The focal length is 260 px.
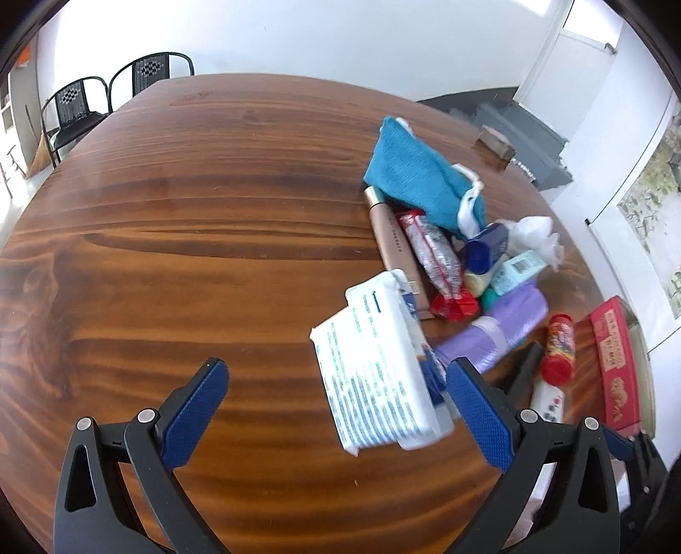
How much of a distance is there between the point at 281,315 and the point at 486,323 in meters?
0.13

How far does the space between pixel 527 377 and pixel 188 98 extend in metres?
0.62

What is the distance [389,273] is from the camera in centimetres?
15.9

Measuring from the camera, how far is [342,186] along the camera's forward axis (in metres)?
0.25

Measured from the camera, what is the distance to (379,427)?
11.3cm

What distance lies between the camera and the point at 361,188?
0.25m

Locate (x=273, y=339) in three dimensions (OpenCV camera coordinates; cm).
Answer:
(-3.7, 3.3, 14.9)

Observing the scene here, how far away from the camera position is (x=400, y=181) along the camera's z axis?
18.8cm

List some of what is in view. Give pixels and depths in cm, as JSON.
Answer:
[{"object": "teal cloth", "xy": [417, 178], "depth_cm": 17.8}]

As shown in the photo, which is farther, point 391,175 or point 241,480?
point 391,175

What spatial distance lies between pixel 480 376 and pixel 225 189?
235 millimetres

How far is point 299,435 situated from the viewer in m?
0.12

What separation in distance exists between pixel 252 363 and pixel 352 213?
0.15 metres

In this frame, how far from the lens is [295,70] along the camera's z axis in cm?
129.7

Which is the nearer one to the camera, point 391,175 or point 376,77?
point 391,175

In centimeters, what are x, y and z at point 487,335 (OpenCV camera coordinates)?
(9.3, 3.1, 13.9)

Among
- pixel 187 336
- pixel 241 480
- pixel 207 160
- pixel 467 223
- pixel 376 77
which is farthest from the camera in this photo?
pixel 376 77

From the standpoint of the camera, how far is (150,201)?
0.610ft
